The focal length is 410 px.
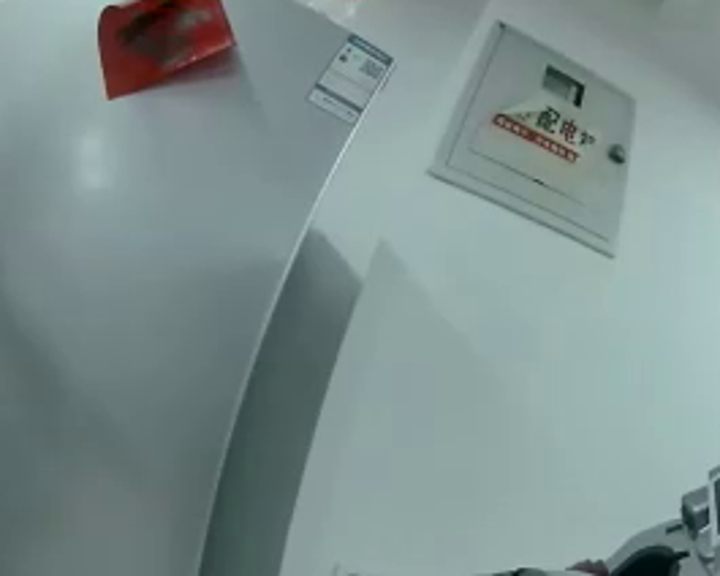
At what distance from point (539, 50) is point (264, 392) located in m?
1.11

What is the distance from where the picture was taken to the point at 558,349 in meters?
0.77

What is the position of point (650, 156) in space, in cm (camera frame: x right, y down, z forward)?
(78.2, -41.7, 96.0)

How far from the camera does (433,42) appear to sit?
1281 mm

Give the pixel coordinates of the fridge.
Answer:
(63,373)

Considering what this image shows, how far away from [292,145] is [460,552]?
706mm

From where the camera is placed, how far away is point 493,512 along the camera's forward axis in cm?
66.9

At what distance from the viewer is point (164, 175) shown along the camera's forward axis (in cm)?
45.1

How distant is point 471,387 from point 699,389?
626 mm

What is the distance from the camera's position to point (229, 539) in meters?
0.70

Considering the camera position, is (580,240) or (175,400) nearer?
(175,400)

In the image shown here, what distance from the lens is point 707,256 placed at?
88.1 centimetres

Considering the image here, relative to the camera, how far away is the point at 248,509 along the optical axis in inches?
28.08

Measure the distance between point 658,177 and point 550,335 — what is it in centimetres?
62.3

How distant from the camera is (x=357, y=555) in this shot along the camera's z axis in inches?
25.36

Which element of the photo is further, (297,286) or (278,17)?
(297,286)

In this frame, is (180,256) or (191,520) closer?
(191,520)

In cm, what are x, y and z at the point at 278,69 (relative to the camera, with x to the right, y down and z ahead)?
(-10.9, -26.3, 50.7)
